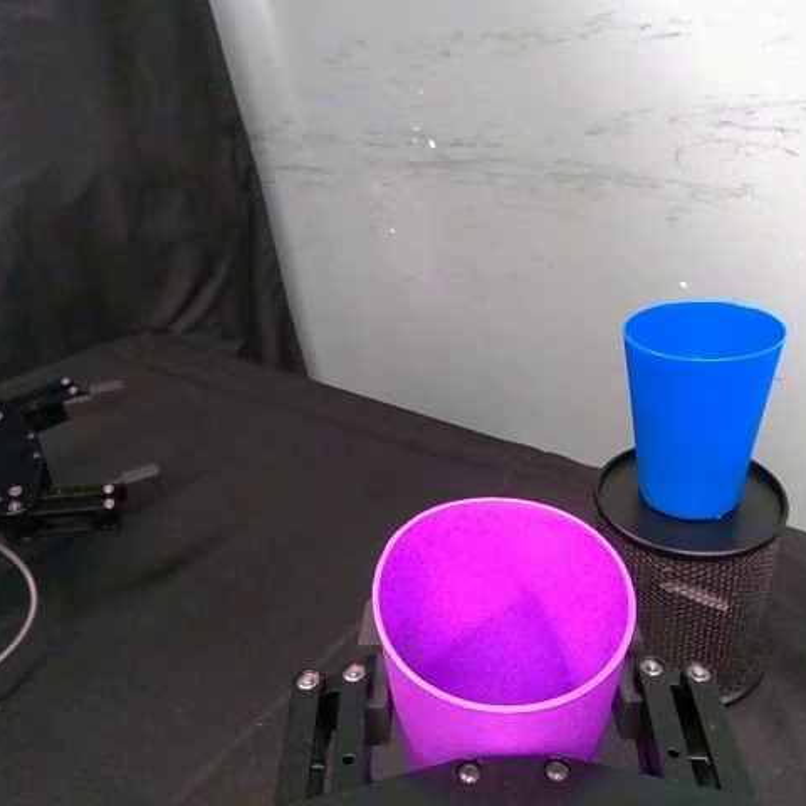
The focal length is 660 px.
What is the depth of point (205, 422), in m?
0.614
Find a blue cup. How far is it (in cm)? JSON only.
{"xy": [690, 378], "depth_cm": 25.1}
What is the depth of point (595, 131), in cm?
68.1
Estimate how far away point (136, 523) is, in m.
0.486
